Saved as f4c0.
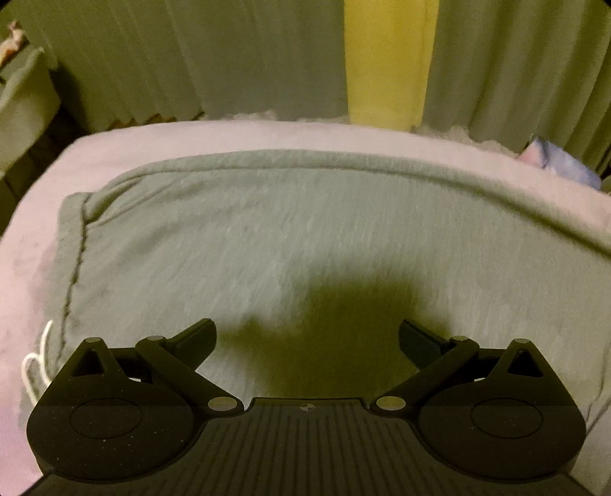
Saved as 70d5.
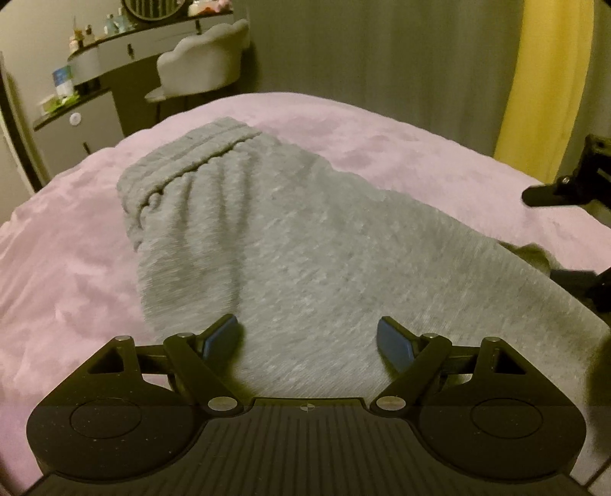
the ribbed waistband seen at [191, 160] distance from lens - 21.0 centimetres
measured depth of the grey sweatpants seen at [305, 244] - 20.2 centimetres
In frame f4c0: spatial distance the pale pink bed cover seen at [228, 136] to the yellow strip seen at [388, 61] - 73.2 centimetres
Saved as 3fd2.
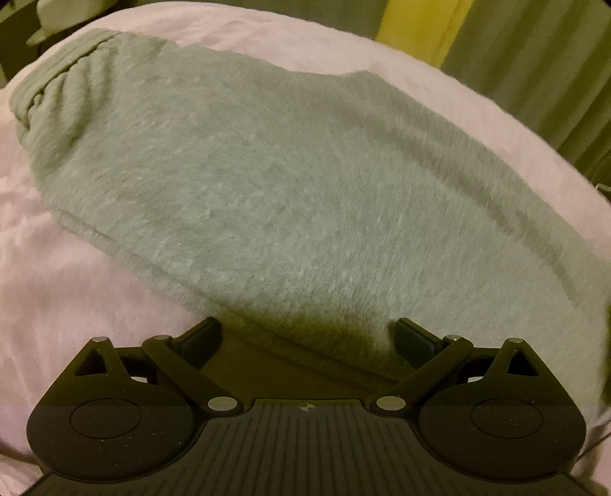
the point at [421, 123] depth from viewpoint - 22.6 centimetres
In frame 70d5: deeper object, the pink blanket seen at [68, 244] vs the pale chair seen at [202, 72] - the pale chair
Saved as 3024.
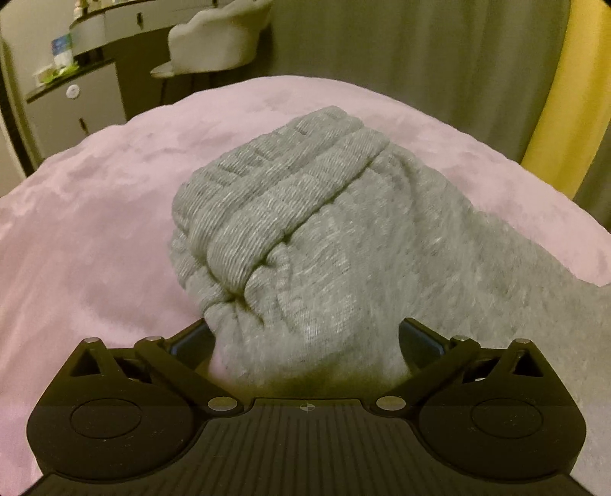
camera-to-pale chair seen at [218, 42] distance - 94.4 centimetres
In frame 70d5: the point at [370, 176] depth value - 30.1 centimetres
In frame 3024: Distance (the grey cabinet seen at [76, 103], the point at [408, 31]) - 138.4 centimetres
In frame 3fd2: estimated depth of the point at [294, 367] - 14.7 centimetres
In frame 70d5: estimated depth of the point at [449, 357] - 8.5 centimetres
